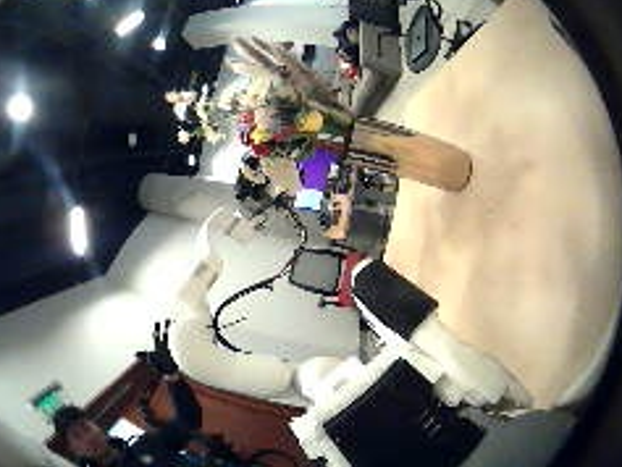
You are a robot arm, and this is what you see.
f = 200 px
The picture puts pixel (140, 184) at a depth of 2.3 m.
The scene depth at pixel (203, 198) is 2.4 m.
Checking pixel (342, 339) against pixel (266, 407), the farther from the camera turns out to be pixel (342, 339).
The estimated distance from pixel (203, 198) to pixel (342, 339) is 2.5 m.
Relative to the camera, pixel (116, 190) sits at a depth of 2.1 m.
